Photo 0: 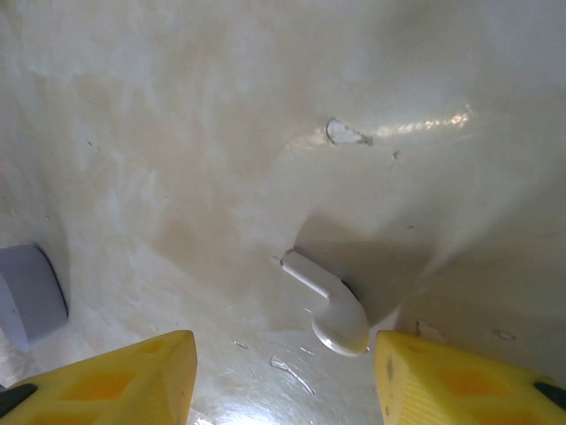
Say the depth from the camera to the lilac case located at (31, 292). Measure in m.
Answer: Approximately 0.189 m.
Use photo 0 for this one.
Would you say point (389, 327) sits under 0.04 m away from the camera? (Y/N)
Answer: N.
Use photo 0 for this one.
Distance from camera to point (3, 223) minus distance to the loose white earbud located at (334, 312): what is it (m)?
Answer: Approximately 0.136 m.
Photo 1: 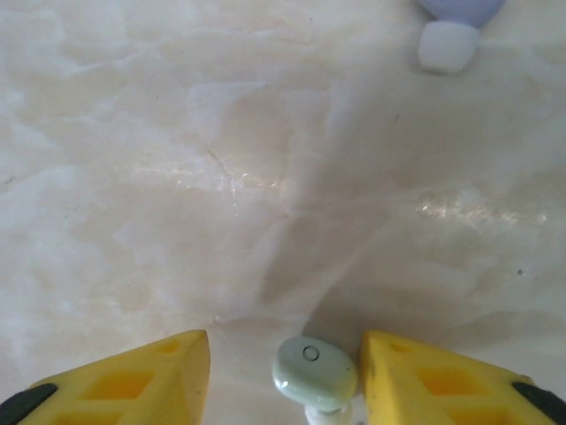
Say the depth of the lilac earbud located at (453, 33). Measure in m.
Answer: Approximately 0.073 m.
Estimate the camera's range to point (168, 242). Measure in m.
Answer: Approximately 0.100 m.
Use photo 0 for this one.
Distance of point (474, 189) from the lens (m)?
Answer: Approximately 0.072 m.
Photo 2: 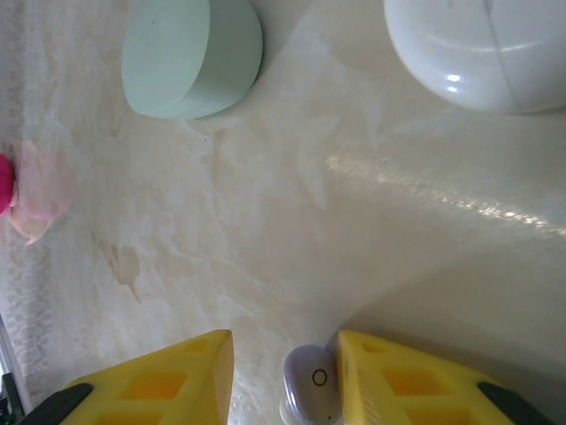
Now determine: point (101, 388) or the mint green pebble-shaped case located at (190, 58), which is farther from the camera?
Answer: The mint green pebble-shaped case located at (190, 58).
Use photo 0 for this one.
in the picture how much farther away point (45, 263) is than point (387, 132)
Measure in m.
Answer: Approximately 0.119 m.
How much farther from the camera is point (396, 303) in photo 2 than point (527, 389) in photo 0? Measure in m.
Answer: 0.025 m.
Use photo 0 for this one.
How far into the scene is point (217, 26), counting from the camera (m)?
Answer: Approximately 0.096 m.
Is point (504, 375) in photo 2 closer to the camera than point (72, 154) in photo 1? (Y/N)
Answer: Y.
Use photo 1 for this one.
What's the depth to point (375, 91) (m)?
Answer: Approximately 0.086 m.
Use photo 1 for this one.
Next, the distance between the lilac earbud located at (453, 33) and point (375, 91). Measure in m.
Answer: Approximately 0.020 m.
